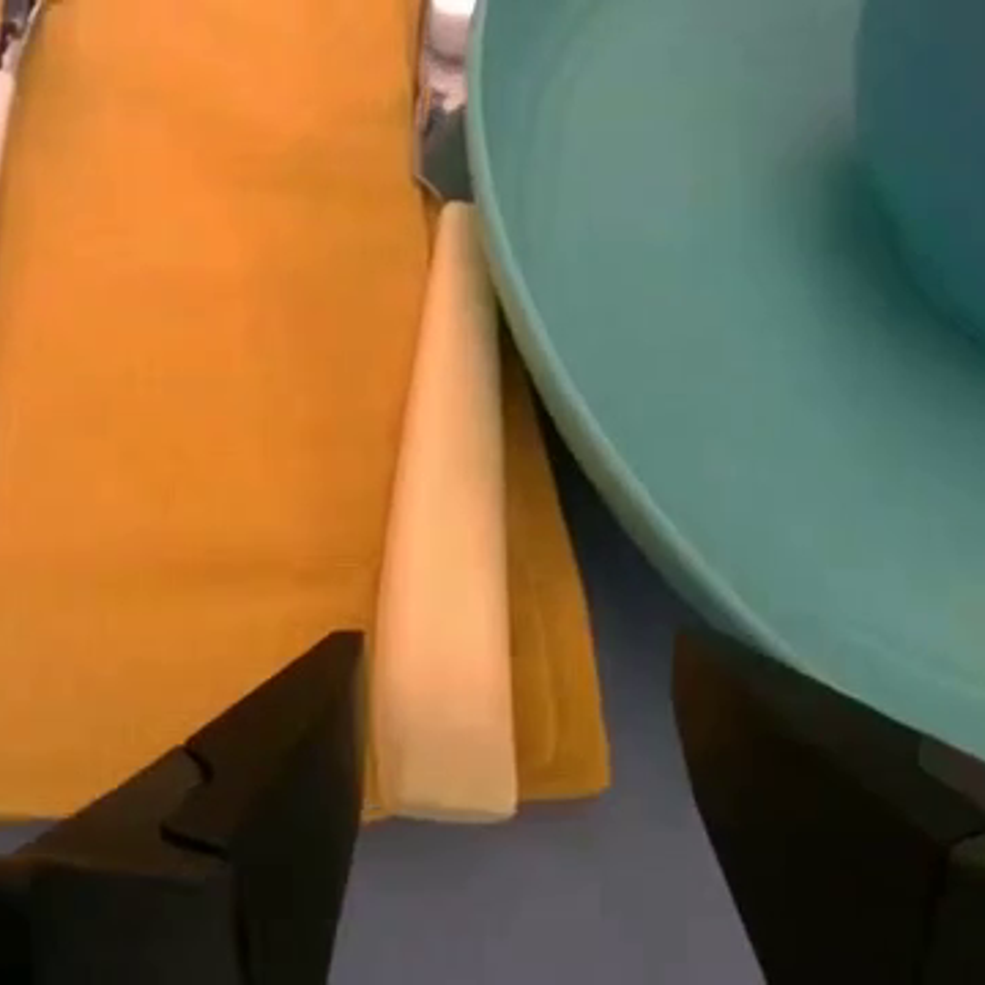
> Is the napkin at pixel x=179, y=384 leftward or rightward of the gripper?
left
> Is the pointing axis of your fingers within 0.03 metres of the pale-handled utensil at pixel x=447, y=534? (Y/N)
Y
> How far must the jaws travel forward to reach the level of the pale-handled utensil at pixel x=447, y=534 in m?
around 0.021 metres
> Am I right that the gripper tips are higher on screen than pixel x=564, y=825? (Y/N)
Y
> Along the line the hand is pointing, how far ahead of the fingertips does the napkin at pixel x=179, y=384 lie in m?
around 0.052 metres
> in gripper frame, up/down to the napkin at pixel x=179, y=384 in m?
0.023 metres up
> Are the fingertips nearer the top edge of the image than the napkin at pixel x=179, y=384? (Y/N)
N
